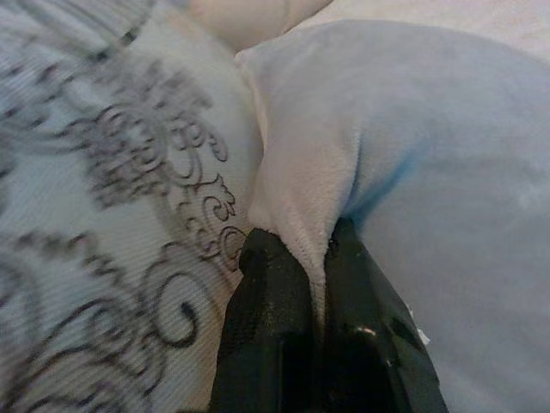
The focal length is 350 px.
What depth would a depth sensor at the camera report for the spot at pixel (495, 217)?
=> 10 cm or so.
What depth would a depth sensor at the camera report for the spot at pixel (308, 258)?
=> 7 cm or so.
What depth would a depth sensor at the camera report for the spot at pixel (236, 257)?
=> 10 cm or so.
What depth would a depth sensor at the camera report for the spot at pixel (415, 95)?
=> 12 cm or so.
